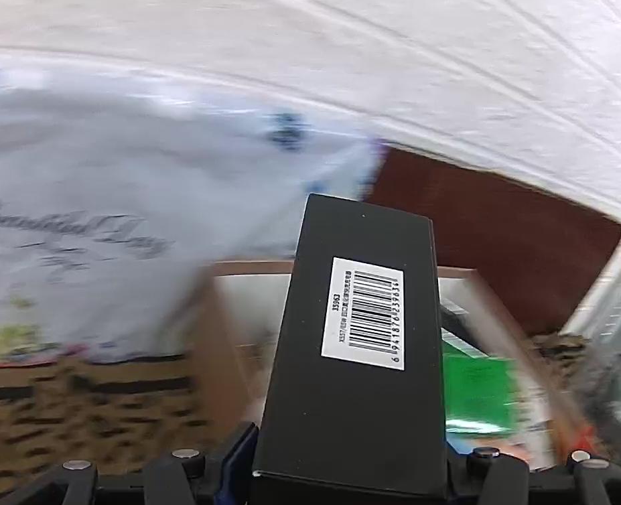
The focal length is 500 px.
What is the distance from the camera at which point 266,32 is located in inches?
13.78

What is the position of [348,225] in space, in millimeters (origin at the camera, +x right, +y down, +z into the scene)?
(11, -8, 148)

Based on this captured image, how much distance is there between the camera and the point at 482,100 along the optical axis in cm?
46.8

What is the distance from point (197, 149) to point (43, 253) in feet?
0.486

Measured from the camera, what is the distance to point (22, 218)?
13.07 inches

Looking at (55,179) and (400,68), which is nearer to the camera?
(55,179)

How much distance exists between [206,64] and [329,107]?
0.114 meters

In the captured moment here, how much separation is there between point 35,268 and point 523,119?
0.504 meters

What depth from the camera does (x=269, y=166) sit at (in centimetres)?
38.4

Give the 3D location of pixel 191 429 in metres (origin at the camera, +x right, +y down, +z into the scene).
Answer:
(-0.102, 0.147, 0.394)

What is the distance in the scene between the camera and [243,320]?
1.453 ft

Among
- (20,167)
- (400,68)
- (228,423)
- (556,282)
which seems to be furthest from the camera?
(556,282)

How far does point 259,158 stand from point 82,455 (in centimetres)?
26.5

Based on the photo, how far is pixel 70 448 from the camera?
1.095ft

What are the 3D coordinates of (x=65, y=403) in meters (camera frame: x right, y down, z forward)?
(-0.204, 0.119, 0.362)

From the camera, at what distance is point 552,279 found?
64.7cm

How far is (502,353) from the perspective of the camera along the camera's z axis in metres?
0.487

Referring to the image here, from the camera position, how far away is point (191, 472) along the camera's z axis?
0.101 meters

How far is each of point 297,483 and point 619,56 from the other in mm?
631

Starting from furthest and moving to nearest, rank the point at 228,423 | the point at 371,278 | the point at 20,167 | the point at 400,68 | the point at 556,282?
the point at 556,282 > the point at 400,68 > the point at 228,423 > the point at 20,167 > the point at 371,278

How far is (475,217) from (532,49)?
193mm

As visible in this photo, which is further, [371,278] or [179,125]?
[179,125]
